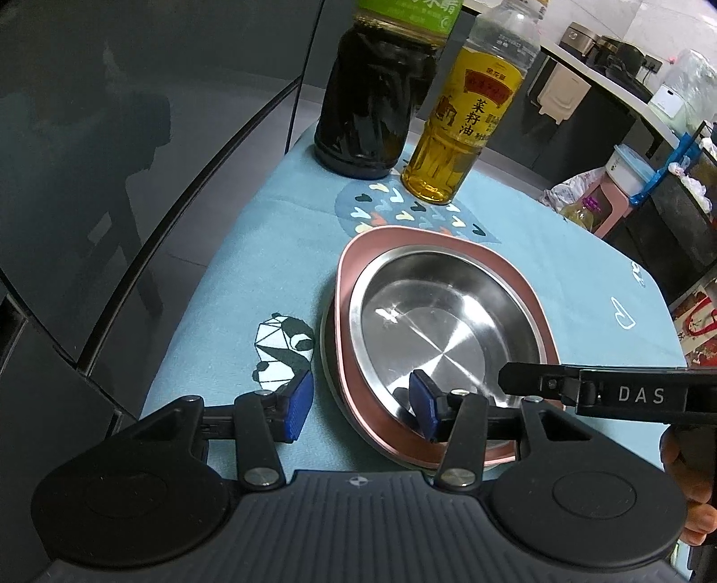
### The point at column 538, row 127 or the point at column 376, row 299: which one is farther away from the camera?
the point at column 538, row 127

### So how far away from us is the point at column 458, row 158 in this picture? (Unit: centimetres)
25.6 centimeters

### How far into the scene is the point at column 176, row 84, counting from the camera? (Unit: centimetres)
22.8 centimeters

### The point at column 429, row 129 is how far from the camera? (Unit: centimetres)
25.2 centimeters

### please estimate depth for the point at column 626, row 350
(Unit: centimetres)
27.4 centimeters

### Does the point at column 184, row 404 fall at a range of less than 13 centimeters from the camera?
yes

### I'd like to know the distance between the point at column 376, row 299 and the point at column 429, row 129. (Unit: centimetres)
16.4 centimeters

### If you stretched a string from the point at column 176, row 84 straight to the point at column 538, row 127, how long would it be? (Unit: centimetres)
166.0 centimeters

